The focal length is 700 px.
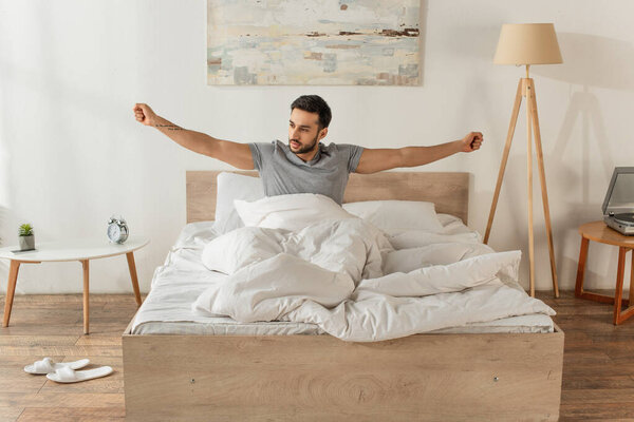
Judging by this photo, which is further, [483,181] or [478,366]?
[483,181]

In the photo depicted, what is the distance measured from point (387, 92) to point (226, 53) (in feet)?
2.83

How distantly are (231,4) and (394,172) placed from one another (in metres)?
1.21

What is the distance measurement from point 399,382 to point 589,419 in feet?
2.50

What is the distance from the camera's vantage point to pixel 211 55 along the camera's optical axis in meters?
3.63

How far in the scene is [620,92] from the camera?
3789 mm

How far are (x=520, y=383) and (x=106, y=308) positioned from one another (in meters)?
2.21

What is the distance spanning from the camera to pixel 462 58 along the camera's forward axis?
12.2ft

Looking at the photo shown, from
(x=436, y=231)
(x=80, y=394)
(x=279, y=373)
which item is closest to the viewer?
(x=279, y=373)

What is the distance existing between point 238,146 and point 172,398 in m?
1.13

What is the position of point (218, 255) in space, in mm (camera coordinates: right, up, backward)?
(-367, -167, -2615)

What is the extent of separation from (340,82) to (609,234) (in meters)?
1.55

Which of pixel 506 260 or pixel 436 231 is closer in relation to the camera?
pixel 506 260

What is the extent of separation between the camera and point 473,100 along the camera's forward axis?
3748 millimetres

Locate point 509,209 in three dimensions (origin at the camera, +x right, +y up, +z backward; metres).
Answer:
(1.06, 0.01, -3.87)

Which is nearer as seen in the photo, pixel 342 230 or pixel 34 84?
pixel 342 230

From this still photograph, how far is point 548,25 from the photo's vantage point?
11.2ft

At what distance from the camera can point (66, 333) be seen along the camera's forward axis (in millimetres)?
3215

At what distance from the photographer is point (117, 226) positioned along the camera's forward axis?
3373mm

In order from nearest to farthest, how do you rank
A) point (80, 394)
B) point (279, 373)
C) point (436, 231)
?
point (279, 373) < point (80, 394) < point (436, 231)

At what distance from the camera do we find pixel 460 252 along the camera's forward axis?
2557mm

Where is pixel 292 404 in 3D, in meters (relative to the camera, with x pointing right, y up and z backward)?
(-0.08, -0.61, -2.20)

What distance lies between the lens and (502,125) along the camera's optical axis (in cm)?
377
